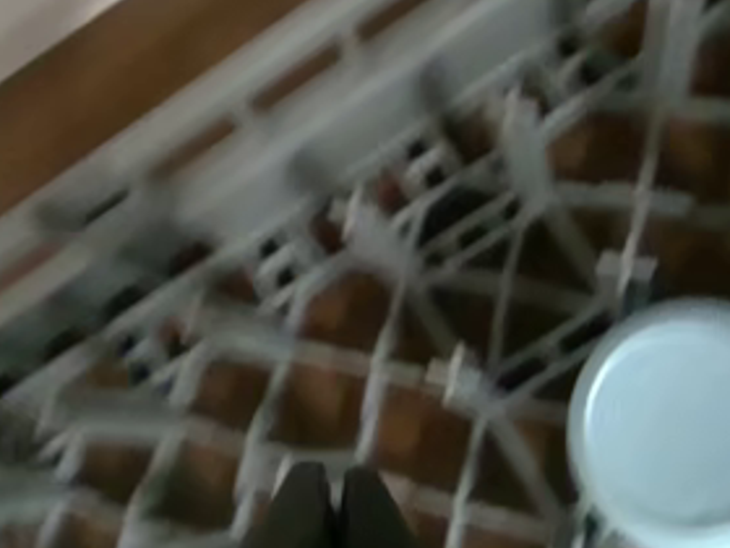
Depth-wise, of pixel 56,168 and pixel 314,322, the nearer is pixel 314,322.
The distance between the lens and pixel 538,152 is 10.5 inches.
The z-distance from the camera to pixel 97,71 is 15.1 inches.
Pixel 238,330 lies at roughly 12.7 inches from the camera.
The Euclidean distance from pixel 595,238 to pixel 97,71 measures 9.3 inches.
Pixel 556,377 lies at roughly 11.3 inches from the camera.
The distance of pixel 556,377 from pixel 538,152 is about 3.0 inches.
